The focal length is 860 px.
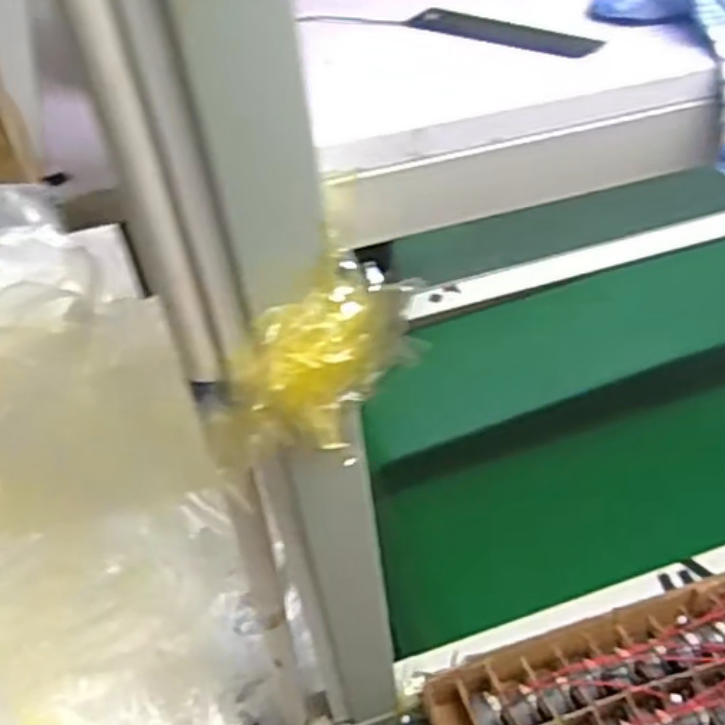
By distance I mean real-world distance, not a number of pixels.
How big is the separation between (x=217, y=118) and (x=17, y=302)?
47.9 centimetres

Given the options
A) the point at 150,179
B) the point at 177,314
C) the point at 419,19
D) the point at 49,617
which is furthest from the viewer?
the point at 49,617

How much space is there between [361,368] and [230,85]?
5.41 inches

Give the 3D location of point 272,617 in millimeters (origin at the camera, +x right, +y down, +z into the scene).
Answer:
(-59, 170, 574)

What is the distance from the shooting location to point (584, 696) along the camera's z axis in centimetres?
65.0

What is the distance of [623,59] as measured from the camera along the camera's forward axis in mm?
409

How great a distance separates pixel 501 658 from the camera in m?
0.68

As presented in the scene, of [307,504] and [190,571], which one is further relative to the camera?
[190,571]

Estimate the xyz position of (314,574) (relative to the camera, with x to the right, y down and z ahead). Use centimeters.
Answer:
(-2.9, 13.0, 52.8)

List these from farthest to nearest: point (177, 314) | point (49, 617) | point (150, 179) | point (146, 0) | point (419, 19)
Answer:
point (49, 617)
point (419, 19)
point (177, 314)
point (150, 179)
point (146, 0)

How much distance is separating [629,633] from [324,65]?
50.4 centimetres

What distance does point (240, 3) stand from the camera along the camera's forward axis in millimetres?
283

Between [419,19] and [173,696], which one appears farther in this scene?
[173,696]

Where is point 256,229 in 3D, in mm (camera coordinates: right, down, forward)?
(-40, -51, 344)

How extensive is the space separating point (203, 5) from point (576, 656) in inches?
22.31

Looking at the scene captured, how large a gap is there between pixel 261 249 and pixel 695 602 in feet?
1.72

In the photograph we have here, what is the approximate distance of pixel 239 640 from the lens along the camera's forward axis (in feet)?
2.37

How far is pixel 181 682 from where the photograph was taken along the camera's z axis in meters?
0.68

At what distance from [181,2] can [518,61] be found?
0.20 metres

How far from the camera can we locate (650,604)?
2.273 feet

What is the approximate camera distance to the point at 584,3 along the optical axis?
0.46m

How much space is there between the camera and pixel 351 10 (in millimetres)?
466
